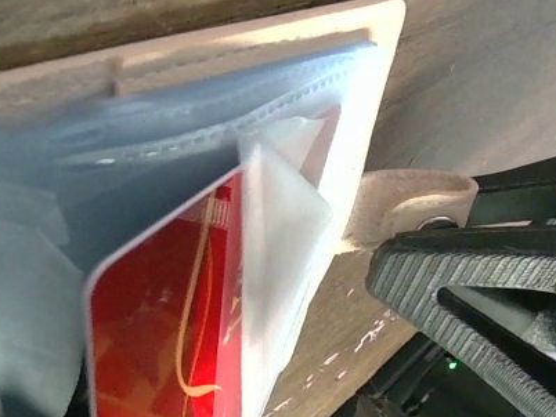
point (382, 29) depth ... 96 millimetres
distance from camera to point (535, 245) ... 115 millimetres
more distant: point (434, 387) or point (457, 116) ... point (434, 387)
